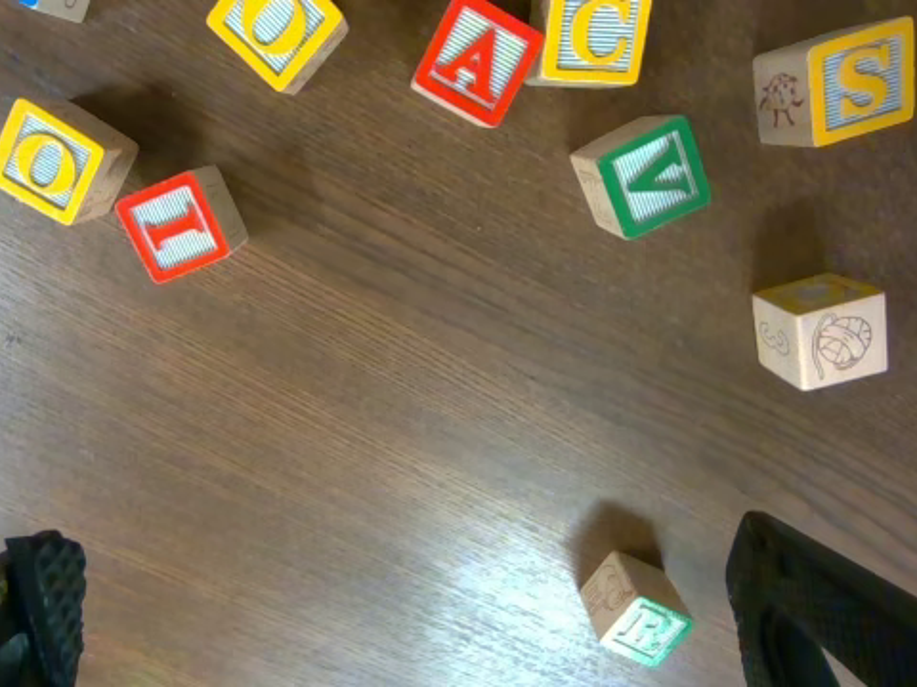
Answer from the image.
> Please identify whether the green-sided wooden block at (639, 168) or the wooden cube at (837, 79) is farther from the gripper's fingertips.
The wooden cube.
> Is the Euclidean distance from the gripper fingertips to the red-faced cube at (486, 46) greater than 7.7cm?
Yes.
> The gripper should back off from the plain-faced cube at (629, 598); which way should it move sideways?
Left.
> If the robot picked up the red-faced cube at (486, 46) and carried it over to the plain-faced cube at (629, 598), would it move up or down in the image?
Down.
